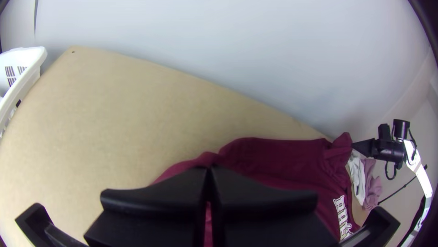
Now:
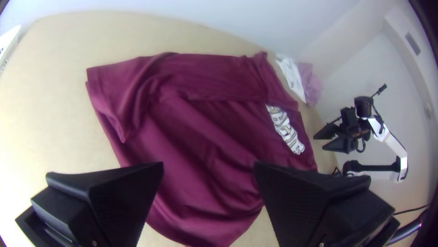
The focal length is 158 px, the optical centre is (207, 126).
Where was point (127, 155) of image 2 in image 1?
out of view
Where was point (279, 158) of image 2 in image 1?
out of view
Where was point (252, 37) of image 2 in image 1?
[328, 124]
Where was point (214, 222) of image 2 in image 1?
out of view
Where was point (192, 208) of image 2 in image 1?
out of view
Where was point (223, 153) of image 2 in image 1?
out of view
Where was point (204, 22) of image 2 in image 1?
[290, 105]
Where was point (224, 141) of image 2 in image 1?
out of view
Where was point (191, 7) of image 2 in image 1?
[283, 87]
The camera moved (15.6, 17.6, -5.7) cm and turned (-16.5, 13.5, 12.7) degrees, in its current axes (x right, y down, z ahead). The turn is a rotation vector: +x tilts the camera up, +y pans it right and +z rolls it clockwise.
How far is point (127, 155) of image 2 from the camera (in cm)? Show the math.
In image 1: out of view, so can't triangulate
Depth by eye ≈ 18.1 cm
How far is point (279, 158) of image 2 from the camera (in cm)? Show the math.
In image 1: out of view, so can't triangulate
Depth by eye ≈ 32.0 cm
